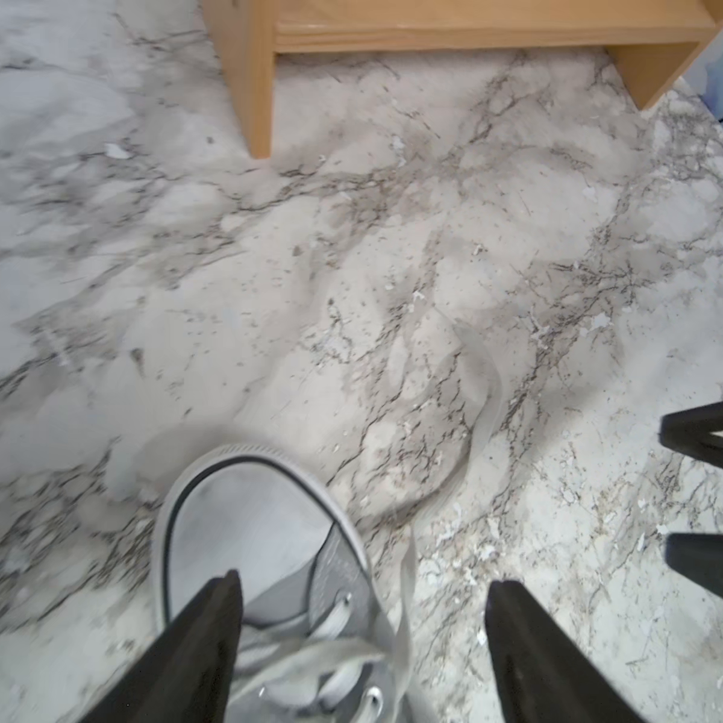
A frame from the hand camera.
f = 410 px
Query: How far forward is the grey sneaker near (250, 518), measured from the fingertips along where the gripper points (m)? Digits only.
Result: 0.060
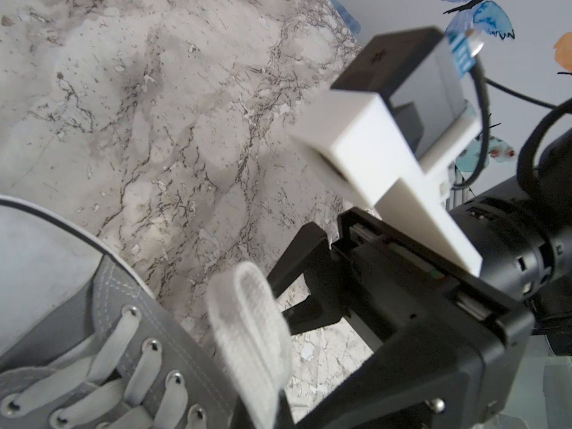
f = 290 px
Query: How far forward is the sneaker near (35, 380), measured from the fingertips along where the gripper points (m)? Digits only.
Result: 0.006
